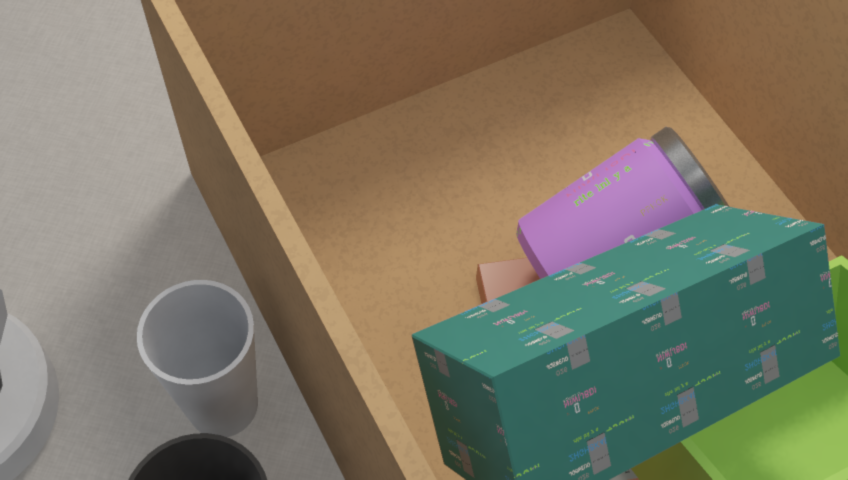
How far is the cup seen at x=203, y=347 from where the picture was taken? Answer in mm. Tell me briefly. In camera coordinates, the cup seen at x=203, y=347 has a depth of 670 millimetres.
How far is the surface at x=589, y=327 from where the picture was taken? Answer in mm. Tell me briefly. In camera coordinates, the surface at x=589, y=327 has a depth of 453 millimetres.
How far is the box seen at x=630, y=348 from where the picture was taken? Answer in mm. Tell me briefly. In camera coordinates, the box seen at x=630, y=348 has a depth of 460 millimetres.
